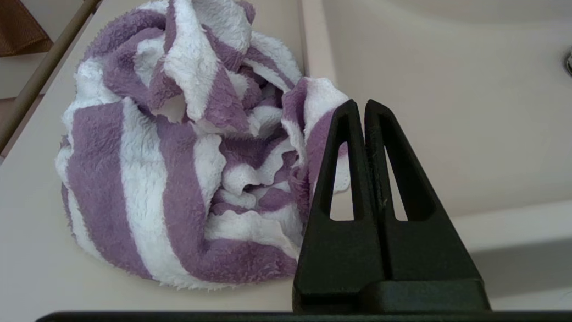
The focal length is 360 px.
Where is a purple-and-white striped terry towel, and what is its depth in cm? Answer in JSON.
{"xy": [198, 116], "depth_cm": 16.2}
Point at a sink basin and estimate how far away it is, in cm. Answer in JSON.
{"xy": [450, 10], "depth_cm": 40.2}
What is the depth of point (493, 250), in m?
0.13
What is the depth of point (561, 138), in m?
0.29
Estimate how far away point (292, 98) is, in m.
0.18
